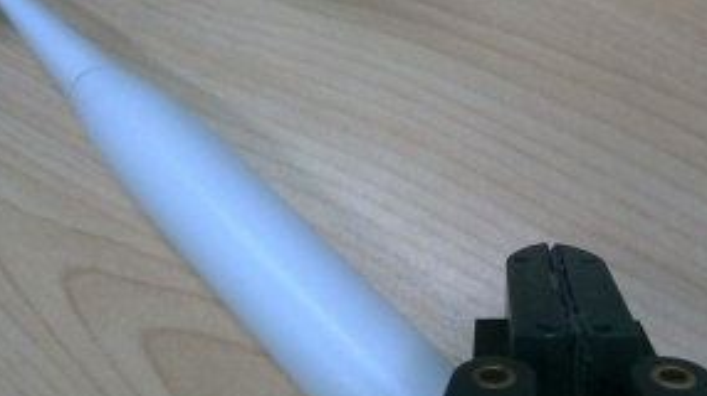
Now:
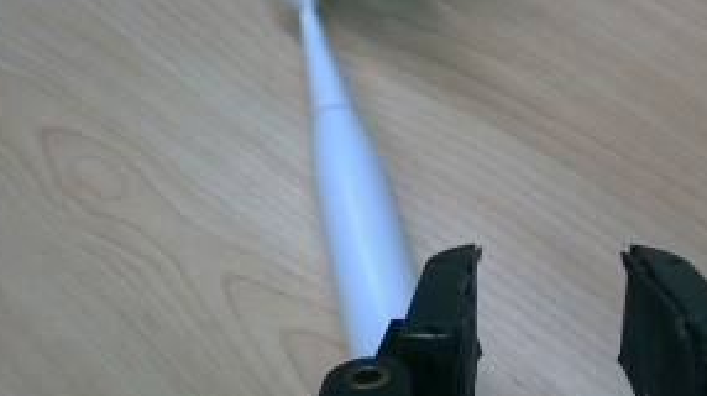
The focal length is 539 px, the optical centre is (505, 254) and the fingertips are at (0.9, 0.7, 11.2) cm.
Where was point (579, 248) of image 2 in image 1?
[526, 177]
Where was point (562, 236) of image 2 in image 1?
[502, 165]
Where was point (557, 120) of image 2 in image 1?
[485, 22]
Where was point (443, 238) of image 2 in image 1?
[348, 188]
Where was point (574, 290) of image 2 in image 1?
[525, 232]
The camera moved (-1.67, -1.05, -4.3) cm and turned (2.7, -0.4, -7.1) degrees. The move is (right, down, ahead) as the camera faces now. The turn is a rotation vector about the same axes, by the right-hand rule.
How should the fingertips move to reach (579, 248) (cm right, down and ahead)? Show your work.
Match in image 1: (526, 177)
Lens distortion: small
Corrected for the turn = (526, 177) rotated by (-2.7, 0.4, 7.1) degrees = (537, 206)
Disparity in x = 537 − 579 = -42 px
Pixels from centre = 537 − 505 = 32 px
Depth = (focal length × move right − pixels from centre × move ahead) ÷ disparity = (539 × (-1.67) − 32 × (-4.3)) ÷ (-42) = (-900.13 − (-137.6)) ÷ (-42) = -762.53 ÷ (-42) = 18.2 cm
Right of the camera = (x − centre x) × depth ÷ focal length = (579 − 505) × 18.2 ÷ 539 = 2.5 cm
Down from the camera = (y − centre y) × depth ÷ focal length = (248 − 254) × 18.2 ÷ 539 = -0.2 cm
From the fingertips = (right, down, depth) − fingertips = (2.5, -0.2, 18.2) − (0.9, 0.7, 11.2) = (1.6, -0.9, 7.0) cm
Would closing now pinch that exact spot? no
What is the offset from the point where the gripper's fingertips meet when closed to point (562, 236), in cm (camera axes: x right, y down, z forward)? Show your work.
Match in image 1: (502, 165)
Lens distortion: small
Corrected for the turn = (502, 165) rotated by (-2.7, 0.4, 7.1) degrees = (515, 191)
Disparity in x = 515 − 562 = -47 px
Pixels from centre = 515 − 505 = 10 px
Depth = (focal length × move right − pixels from centre × move ahead) ÷ disparity = (539 × (-1.67) − 10 × (-4.3)) ÷ (-47) = (-900.13 − (-43)) ÷ (-47) = -857.13 ÷ (-47) = 18.2 cm
Right of the camera = (x − centre x) × depth ÷ focal length = (562 − 505) × 18.2 ÷ 539 = 1.9 cm
Down from the camera = (y − centre y) × depth ÷ focal length = (236 − 254) × 18.2 ÷ 539 = -0.6 cm
From the fingertips = (right, down, depth) − fingertips = (1.9, -0.6, 18.2) − (0.9, 0.7, 11.2) = (1.0, -1.3, 7.0) cm
Would closing now pinch that exact spot? no
